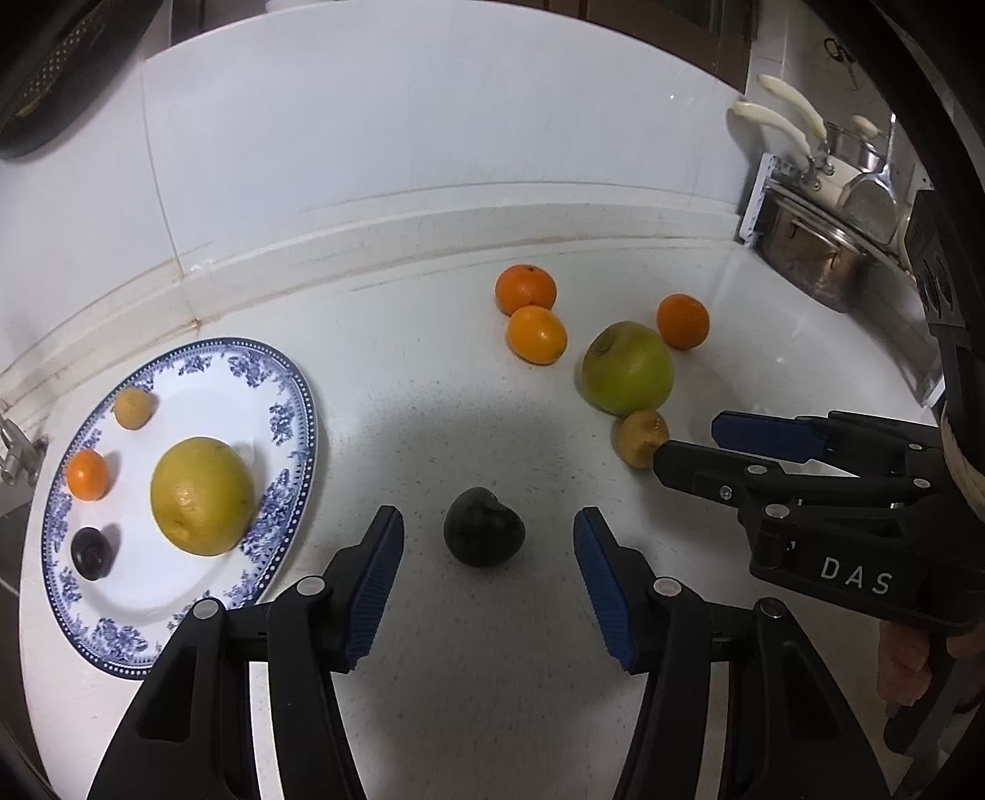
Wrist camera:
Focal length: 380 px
Query: in the frame, does the plate at [296, 394] sit left or right of the dark fruit at [485, 527]?
Result: left
Query: Check this for me: is the dark fruit at [485, 527] narrower than 1 centimetre? (Y/N)
Result: N
Query: Down or up: in the picture, where is the dark fruit at [485, 527] compared with the plate at [296, 394]?
Result: down
